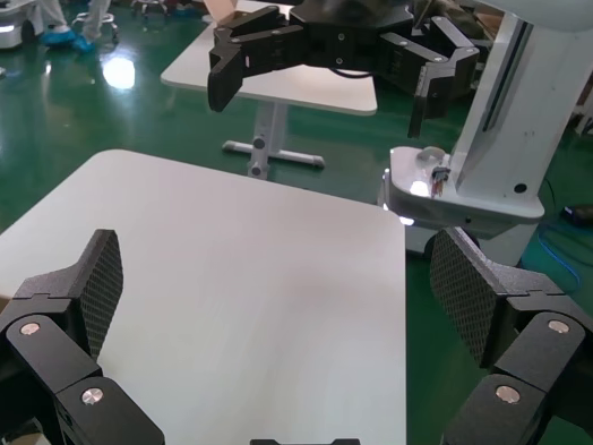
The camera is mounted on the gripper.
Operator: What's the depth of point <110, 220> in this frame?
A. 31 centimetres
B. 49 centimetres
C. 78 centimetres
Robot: C. 78 centimetres
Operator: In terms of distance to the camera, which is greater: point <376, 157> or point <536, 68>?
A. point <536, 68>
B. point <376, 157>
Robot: B. point <376, 157>
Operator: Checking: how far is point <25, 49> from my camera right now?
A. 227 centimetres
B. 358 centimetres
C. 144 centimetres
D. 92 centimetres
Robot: B. 358 centimetres
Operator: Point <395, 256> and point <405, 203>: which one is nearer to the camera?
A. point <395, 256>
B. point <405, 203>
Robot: A. point <395, 256>
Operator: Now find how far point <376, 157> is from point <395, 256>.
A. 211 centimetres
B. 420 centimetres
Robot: A. 211 centimetres
